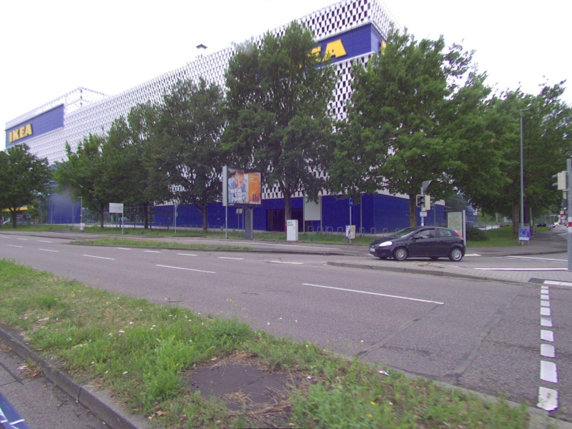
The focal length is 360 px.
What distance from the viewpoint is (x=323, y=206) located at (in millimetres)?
45857

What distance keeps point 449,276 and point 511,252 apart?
1390 centimetres

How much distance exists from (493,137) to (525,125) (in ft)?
31.8

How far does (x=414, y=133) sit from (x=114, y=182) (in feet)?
120

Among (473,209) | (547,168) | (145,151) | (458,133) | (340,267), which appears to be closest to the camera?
(340,267)

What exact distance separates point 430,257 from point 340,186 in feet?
49.1

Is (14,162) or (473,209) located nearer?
(473,209)

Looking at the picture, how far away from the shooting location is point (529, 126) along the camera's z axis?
28.6 metres

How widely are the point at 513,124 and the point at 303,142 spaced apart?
537 inches

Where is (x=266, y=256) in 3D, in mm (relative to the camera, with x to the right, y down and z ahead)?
(-906, 1839, 16018)

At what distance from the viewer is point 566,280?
8763 mm

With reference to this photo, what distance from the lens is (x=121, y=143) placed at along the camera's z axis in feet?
146

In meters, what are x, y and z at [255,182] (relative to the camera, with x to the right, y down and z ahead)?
(-2.44, -2.40, 27.84)

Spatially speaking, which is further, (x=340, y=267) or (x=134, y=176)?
(x=134, y=176)

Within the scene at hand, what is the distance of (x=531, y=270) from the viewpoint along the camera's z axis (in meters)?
11.2

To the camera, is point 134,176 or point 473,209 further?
point 134,176

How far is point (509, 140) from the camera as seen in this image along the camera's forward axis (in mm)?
25041

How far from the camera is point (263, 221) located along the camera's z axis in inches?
2019

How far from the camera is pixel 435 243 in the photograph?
1490 centimetres

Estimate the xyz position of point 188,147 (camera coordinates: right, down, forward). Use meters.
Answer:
(-9.65, -6.40, 34.70)

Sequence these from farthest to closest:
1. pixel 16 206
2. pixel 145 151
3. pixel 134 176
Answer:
pixel 16 206 → pixel 134 176 → pixel 145 151

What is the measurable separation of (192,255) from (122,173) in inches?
1606

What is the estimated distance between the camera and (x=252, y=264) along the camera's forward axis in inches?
488
